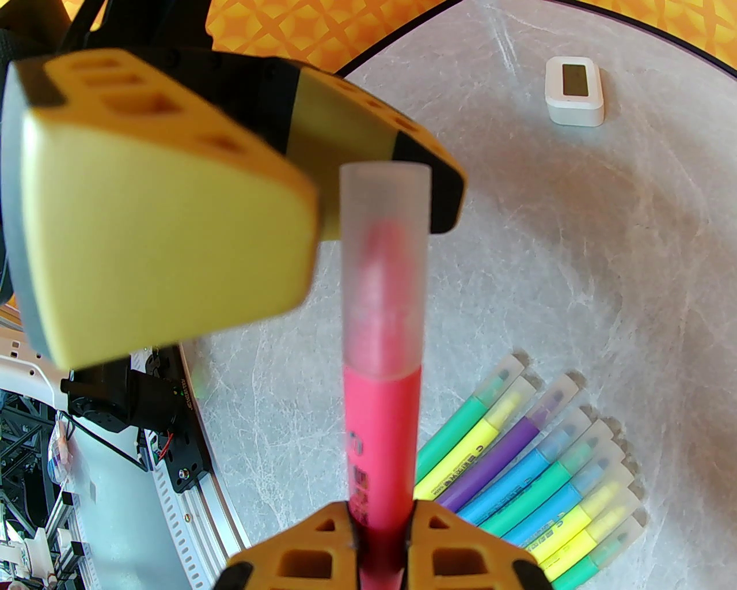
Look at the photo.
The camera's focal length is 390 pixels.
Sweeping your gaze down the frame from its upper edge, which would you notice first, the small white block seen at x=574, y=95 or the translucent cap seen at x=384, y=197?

the small white block

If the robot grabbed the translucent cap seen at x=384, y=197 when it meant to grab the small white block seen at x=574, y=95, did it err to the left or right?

left

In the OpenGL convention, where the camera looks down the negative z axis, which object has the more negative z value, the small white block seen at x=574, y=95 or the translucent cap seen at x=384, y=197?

the small white block

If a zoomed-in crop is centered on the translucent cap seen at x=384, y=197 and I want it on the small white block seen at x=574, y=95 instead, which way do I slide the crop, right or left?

right

